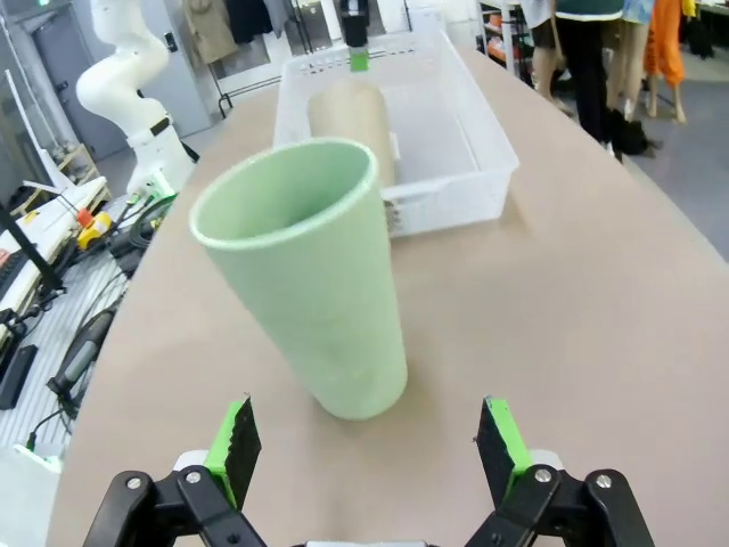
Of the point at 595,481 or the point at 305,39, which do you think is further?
the point at 305,39

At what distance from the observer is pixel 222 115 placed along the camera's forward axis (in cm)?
379.2

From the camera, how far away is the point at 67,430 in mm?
478

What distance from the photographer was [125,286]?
0.71 metres

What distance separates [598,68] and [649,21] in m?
0.49

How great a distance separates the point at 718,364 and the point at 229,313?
0.40 m

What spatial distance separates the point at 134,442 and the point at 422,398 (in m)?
0.23

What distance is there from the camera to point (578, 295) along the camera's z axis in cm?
28.9

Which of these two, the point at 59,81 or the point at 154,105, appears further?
the point at 59,81

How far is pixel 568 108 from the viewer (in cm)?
228.5

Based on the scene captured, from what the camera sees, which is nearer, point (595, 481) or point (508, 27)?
point (595, 481)

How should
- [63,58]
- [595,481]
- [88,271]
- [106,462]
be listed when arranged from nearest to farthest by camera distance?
[595,481] < [106,462] < [88,271] < [63,58]

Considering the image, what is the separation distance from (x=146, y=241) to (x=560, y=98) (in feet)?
8.75

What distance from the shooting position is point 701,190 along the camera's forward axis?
5.044ft

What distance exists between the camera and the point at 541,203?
376 mm

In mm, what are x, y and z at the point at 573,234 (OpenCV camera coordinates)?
(184, -48, 336)

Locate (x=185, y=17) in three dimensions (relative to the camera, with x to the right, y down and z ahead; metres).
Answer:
(-1.656, -2.461, 2.941)

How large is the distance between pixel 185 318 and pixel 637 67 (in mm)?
2340

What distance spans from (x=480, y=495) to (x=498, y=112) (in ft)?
1.71

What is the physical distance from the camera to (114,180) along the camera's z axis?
3349 mm

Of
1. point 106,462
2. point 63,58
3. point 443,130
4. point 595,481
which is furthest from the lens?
point 63,58

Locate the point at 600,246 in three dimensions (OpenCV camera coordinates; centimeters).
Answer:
(20.2, -3.6, 31.9)

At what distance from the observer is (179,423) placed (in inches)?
11.32
